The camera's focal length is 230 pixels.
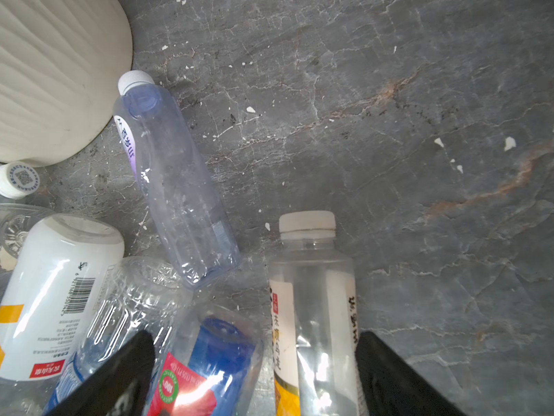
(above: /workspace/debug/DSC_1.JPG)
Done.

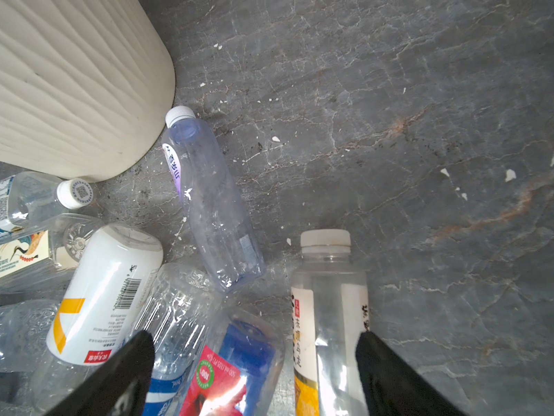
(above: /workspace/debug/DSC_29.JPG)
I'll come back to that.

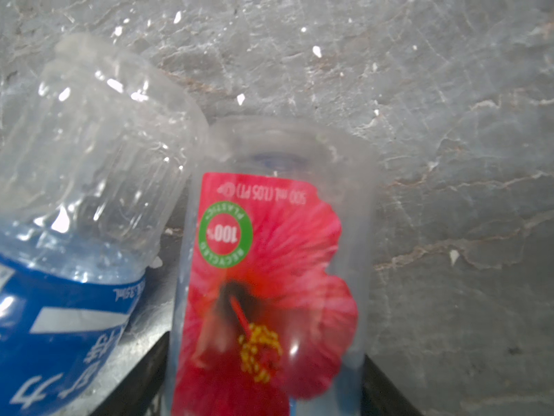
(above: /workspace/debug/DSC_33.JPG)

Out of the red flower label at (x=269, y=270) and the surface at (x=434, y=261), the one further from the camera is the surface at (x=434, y=261).
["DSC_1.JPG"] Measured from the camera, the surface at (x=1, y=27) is 13 cm away.
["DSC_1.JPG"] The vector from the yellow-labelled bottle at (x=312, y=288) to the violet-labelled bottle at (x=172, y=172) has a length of 13 cm.
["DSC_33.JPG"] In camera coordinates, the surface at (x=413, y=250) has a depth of 13 cm.
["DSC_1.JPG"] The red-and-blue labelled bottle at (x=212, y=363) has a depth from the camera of 14 cm.
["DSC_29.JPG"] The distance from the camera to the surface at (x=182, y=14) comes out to 31 cm.
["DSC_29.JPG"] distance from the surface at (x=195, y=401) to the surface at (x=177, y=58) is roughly 35 cm
